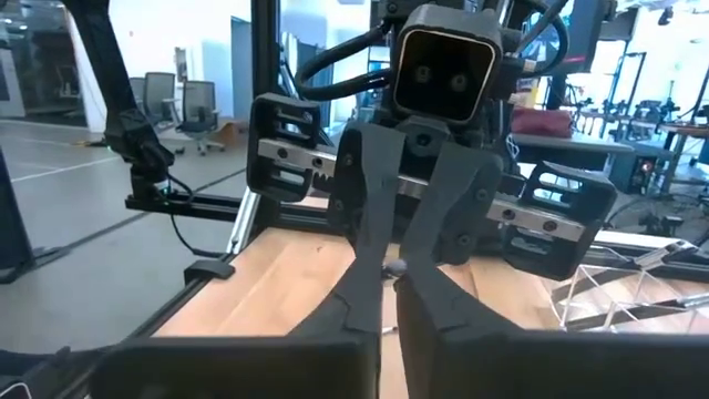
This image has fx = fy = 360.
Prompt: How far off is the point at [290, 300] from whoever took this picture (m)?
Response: 0.416

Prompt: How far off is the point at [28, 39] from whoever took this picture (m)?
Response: 4.316

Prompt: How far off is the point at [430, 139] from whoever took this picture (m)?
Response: 0.180

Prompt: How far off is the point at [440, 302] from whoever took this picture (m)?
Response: 0.071

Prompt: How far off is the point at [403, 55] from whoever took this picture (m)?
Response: 0.176

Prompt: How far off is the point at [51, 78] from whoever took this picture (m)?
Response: 4.471

